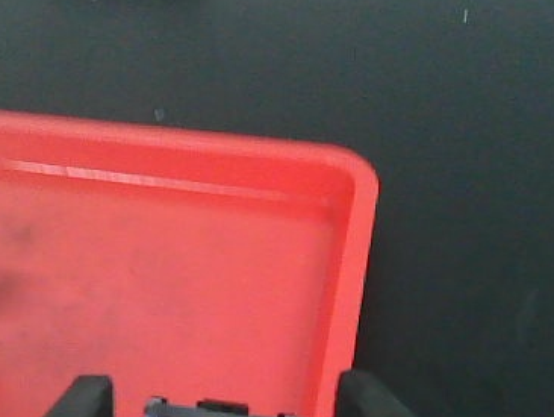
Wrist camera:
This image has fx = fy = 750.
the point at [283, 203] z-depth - 0.502 m
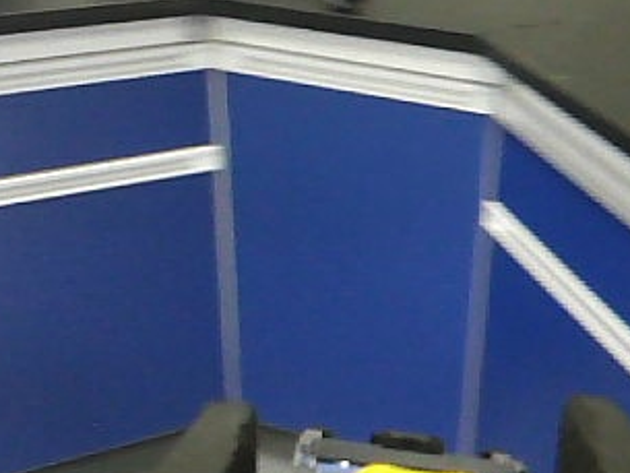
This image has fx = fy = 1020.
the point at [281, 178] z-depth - 1.367 m
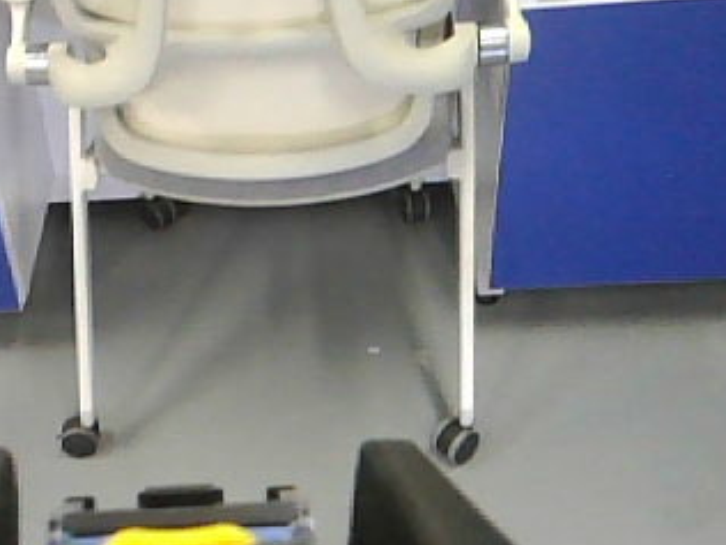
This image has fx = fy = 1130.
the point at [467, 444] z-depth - 1.494 m
